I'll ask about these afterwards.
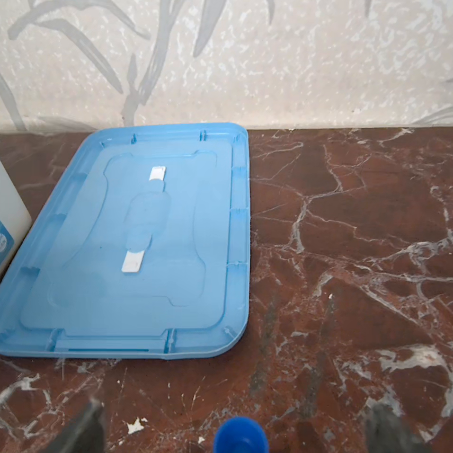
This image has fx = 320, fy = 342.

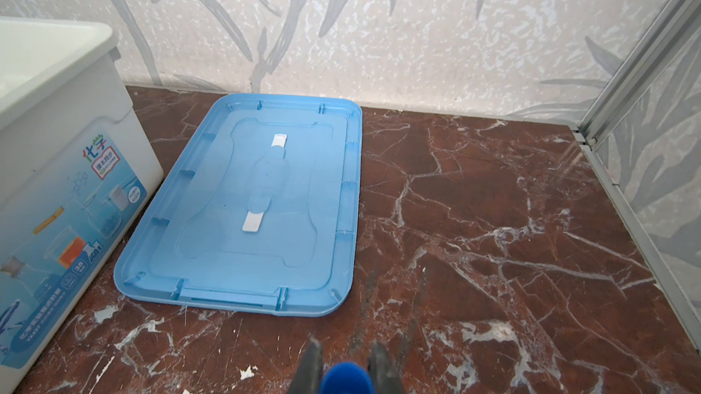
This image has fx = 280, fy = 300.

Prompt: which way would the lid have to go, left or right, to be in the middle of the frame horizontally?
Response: right

